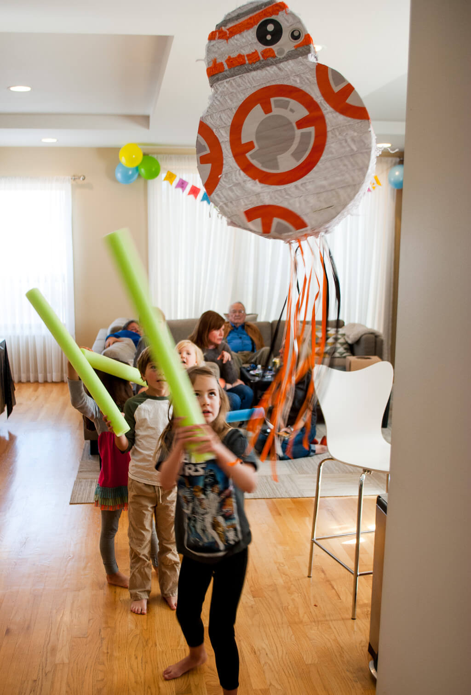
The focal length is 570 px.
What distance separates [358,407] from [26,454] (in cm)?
255

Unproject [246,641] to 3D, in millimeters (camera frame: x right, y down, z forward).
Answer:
(38, 1030, 2010)

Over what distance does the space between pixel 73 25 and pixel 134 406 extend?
6.89 ft

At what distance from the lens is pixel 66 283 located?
249 inches

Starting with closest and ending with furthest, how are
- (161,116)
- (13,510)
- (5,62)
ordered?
(13,510) → (5,62) → (161,116)

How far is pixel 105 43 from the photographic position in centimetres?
356

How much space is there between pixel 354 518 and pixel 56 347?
4.42 meters

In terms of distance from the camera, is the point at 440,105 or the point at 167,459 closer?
the point at 440,105

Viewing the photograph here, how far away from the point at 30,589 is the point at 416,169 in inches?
84.3

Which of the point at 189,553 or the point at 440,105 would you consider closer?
the point at 440,105

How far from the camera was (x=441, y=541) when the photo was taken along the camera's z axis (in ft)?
3.79

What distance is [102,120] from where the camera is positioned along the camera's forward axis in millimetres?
5434

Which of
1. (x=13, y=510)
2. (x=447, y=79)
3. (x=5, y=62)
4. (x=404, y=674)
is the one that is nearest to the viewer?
(x=447, y=79)

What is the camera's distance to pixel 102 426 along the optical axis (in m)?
2.20

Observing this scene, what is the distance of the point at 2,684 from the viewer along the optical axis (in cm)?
180

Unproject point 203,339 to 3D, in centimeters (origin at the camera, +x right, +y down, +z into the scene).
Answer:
(-22, -5, 386)

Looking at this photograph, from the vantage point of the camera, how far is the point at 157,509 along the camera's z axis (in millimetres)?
2131

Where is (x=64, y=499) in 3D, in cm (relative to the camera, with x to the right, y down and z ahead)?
(-96, 86, 322)

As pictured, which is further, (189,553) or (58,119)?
(58,119)

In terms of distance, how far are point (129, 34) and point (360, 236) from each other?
13.1 feet

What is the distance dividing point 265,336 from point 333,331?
567cm

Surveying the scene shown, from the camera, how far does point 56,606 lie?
2213mm

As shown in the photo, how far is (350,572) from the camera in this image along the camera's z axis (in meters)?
2.26
